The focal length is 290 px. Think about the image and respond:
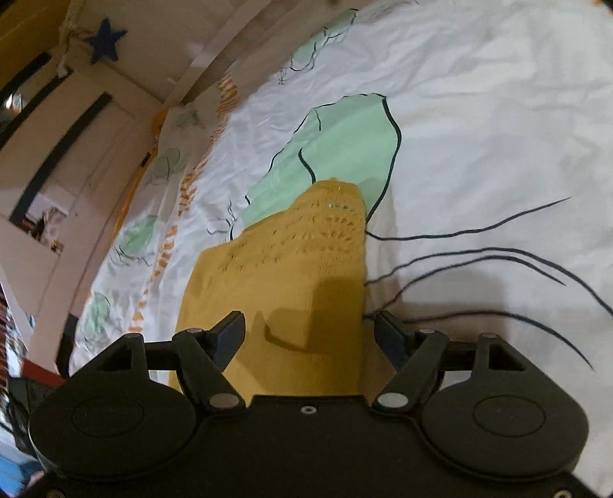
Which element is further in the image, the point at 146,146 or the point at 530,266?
the point at 146,146

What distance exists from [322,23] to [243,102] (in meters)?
0.316

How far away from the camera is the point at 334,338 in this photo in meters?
0.127

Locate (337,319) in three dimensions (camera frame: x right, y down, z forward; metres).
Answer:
(0.013, 0.031, 0.132)

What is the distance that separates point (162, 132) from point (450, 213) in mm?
1068

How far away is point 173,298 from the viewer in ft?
1.195

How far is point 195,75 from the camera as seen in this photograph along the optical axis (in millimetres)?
931

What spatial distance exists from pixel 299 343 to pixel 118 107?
4.401 feet

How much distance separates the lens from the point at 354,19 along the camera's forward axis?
1.379ft

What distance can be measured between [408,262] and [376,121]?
119mm

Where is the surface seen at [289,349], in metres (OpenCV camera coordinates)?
(-0.009, 0.045, 0.128)

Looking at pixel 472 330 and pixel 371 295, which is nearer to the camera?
pixel 472 330

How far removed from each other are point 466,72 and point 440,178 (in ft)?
0.313

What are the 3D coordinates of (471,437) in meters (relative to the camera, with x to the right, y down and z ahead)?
(0.034, 0.039, 0.044)

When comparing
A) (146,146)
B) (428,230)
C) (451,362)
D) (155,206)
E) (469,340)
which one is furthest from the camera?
(146,146)

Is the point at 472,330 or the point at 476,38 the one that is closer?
the point at 472,330

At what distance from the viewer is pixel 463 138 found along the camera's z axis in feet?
0.468

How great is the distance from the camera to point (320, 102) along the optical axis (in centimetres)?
33.6

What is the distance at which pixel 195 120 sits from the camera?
0.870 meters

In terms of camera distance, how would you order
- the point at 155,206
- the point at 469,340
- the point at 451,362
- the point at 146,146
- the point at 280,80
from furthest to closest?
1. the point at 146,146
2. the point at 155,206
3. the point at 280,80
4. the point at 469,340
5. the point at 451,362

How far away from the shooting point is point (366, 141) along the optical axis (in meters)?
0.208

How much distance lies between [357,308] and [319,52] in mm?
523

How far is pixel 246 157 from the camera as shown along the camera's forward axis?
1.451ft
